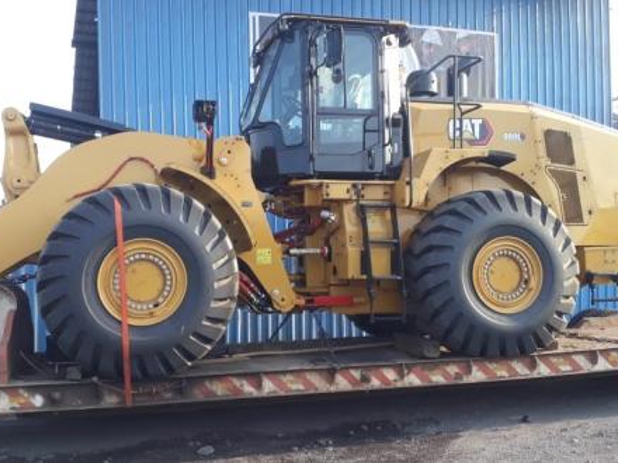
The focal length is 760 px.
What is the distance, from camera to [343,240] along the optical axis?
6946 mm

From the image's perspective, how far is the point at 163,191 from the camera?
597 centimetres

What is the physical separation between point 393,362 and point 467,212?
1.48 metres

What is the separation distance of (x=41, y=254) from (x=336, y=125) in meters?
2.86

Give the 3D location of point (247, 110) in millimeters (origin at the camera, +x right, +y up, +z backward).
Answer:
(-617, 1225, -7695)

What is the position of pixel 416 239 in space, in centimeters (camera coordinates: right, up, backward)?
(97, -7, -695)

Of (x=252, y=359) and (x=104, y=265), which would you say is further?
(x=252, y=359)

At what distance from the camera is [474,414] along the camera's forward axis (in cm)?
760

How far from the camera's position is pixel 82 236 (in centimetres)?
564

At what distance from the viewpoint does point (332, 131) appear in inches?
276

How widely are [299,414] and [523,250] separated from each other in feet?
8.82

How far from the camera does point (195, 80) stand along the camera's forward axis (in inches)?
470

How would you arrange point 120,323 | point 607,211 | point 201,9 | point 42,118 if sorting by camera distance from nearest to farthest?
point 120,323, point 42,118, point 607,211, point 201,9

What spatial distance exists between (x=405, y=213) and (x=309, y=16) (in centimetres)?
201

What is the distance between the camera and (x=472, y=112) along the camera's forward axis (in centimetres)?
770

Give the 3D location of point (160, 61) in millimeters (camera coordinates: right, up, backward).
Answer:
(-2291, 2637, -11765)

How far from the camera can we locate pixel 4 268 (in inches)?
244

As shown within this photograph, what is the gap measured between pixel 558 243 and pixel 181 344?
3.60 metres

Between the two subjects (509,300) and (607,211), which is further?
(607,211)

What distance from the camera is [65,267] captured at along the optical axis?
219 inches

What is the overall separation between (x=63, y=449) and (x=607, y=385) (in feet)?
19.9

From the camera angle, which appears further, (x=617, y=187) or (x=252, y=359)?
(x=617, y=187)

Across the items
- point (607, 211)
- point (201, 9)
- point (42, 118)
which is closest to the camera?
point (42, 118)
